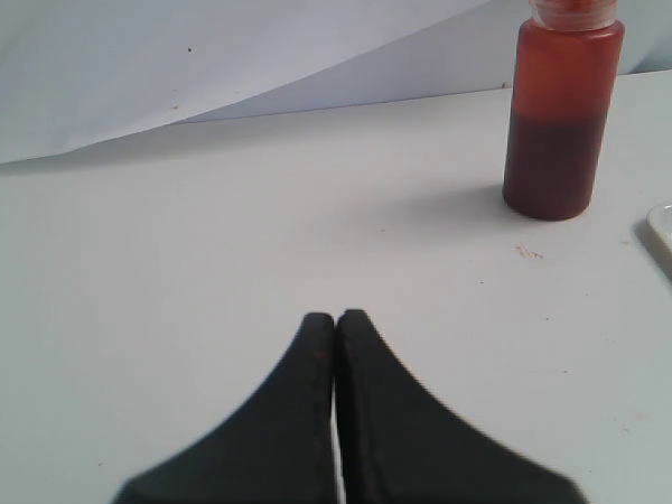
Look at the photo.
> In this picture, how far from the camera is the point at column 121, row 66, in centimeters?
58.3 cm
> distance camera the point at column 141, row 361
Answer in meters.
0.362 m
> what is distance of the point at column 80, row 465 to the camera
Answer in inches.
12.0 in
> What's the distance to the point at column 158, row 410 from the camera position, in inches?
13.0 in
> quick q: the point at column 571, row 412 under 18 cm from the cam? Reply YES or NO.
NO
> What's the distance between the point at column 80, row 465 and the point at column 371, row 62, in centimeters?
51.3 cm
